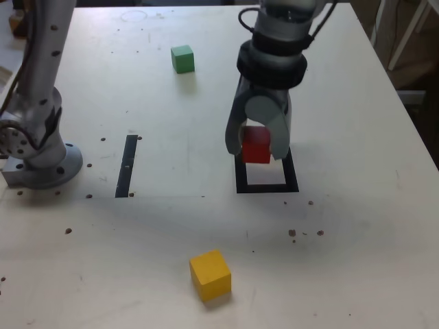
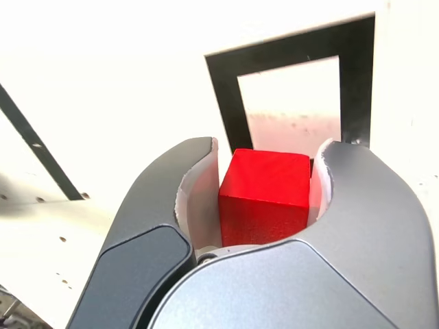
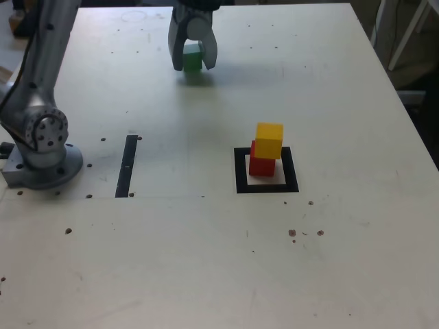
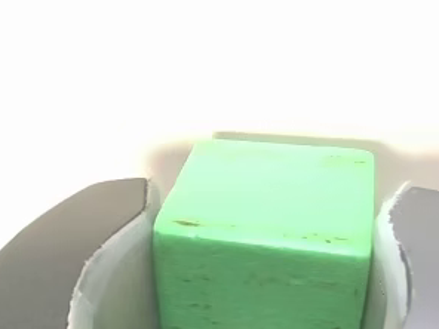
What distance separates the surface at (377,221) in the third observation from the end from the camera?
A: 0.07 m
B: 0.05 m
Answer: A
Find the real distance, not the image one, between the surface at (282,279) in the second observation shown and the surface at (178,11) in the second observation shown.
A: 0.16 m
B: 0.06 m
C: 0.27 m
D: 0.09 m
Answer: A
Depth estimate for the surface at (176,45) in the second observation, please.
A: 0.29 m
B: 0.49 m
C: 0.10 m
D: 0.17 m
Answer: D
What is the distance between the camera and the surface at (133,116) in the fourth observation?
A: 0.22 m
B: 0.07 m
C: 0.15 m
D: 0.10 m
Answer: C
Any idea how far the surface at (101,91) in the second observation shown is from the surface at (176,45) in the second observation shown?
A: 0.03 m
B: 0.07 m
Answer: B
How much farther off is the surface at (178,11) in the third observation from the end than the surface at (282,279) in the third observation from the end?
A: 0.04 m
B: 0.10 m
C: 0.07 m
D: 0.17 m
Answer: B
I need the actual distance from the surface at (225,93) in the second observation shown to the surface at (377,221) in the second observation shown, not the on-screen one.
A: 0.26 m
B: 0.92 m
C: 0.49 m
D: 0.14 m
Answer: D
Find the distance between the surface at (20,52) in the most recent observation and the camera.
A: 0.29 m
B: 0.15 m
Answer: B
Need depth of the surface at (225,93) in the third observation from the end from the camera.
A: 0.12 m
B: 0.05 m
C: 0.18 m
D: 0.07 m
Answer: C
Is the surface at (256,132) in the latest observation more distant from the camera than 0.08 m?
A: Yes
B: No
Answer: A
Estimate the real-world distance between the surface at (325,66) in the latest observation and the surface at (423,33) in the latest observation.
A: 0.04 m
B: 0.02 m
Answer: B
